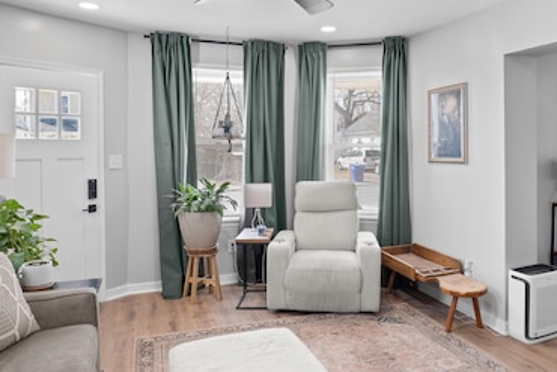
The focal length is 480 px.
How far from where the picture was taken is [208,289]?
486 cm

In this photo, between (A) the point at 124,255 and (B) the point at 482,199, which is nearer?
(B) the point at 482,199

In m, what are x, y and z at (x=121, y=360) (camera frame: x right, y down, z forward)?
(-1.02, 1.13, 3.40)

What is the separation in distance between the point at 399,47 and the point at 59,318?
3.65 metres

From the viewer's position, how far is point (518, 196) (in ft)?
11.5

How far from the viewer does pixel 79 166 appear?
437cm

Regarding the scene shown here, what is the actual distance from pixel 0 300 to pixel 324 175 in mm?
3270

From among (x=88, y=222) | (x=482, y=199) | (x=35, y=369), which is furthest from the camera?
(x=88, y=222)

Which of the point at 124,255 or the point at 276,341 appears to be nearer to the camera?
the point at 276,341

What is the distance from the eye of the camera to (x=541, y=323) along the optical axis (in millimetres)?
3351

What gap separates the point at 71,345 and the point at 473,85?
3262mm

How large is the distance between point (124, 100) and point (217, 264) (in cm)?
182

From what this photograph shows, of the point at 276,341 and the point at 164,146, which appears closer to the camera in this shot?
the point at 276,341

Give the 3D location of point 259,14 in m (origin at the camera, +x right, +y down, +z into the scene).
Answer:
(-0.15, -1.42, 3.87)

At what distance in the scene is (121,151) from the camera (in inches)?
181

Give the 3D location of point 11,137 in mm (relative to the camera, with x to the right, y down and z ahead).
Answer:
(-1467, -279, 2812)

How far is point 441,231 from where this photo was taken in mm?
4308

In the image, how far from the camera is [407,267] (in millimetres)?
4182

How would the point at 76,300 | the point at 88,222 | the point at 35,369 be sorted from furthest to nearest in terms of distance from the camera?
the point at 88,222 > the point at 76,300 > the point at 35,369

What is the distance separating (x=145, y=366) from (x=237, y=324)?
0.85 metres

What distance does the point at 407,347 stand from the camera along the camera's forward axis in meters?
3.38

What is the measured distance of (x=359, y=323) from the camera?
3857mm

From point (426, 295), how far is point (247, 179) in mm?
2061
